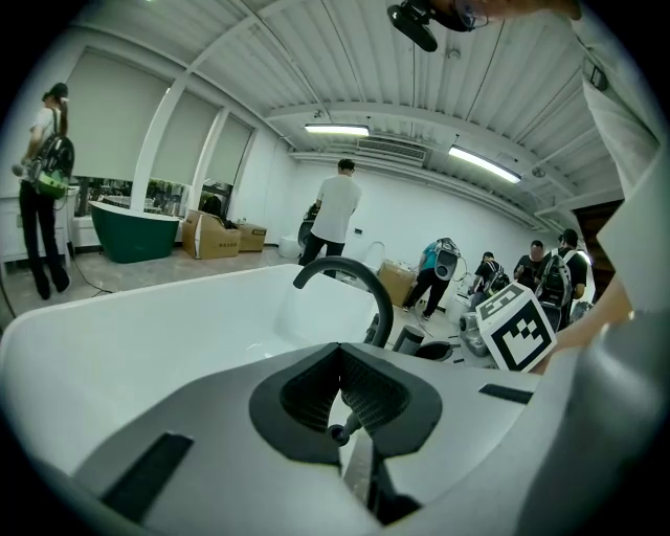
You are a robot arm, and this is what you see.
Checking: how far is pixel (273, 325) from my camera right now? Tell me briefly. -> Approximately 1.03 meters.
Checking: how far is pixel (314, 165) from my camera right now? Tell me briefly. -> Approximately 3.54 meters.
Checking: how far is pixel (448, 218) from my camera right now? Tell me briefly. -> Approximately 2.75 meters.
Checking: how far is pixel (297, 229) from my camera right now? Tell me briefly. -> Approximately 3.91 meters.
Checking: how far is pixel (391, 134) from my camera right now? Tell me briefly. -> Approximately 2.14 meters.
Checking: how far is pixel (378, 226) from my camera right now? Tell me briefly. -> Approximately 3.22 meters.
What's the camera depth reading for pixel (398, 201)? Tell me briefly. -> Roughly 3.03 meters.
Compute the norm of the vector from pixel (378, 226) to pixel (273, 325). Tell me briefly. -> 2.86 meters
